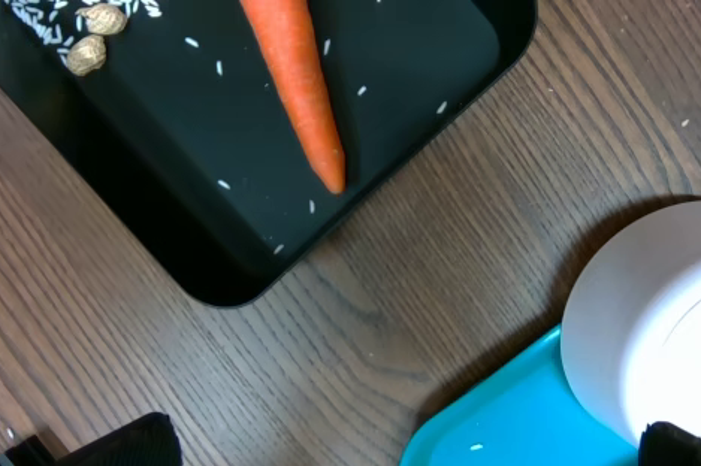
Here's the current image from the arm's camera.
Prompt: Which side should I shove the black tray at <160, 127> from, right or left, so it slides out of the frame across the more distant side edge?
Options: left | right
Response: left

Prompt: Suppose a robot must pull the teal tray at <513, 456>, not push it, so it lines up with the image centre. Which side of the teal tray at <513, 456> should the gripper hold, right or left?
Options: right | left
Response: left

